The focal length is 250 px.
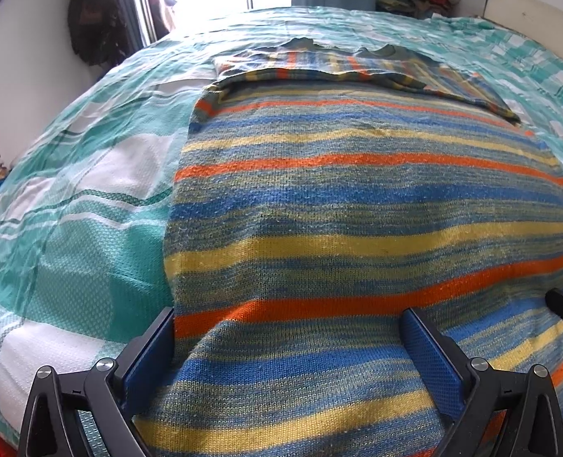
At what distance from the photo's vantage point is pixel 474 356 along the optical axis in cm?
7.6

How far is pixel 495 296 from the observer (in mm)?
92

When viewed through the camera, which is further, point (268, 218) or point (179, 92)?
point (179, 92)

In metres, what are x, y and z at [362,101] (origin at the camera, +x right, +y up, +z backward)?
(0.068, 0.110, -0.191)

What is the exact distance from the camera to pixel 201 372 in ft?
0.258

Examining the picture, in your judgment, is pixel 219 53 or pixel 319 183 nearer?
pixel 319 183

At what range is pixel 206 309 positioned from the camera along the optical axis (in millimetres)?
96

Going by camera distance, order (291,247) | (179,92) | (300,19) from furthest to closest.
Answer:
1. (300,19)
2. (179,92)
3. (291,247)

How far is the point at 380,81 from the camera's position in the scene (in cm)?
23.0

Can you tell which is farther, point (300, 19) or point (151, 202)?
point (300, 19)

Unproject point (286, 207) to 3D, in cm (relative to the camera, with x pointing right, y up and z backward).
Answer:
(0.2, 0.9, -11.7)

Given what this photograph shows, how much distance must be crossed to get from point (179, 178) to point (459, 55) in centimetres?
81.6

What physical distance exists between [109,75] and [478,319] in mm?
796

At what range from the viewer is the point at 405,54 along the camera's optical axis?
1.032 feet

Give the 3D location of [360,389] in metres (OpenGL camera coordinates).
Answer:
(0.027, -0.055, -0.072)

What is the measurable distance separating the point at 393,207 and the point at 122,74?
611mm

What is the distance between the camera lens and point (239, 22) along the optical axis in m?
0.684

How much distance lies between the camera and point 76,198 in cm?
14.7

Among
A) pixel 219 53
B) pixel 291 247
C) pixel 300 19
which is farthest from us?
pixel 300 19

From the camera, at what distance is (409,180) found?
12.7 centimetres

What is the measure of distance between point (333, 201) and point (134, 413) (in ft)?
0.394

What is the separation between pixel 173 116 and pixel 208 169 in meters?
0.120

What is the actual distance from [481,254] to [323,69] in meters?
0.266
